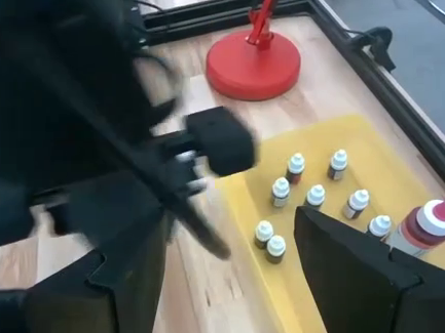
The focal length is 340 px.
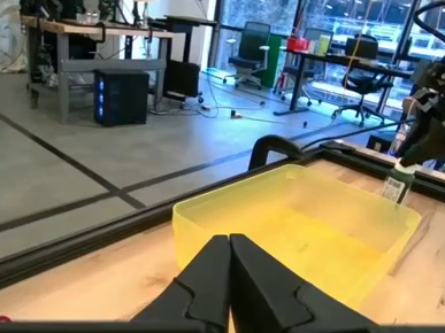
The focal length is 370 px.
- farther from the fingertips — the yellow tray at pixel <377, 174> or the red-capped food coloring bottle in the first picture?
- The yellow tray
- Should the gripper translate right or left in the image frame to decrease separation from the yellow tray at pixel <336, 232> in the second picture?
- Right
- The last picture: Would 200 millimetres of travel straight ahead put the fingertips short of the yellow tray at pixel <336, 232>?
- Yes
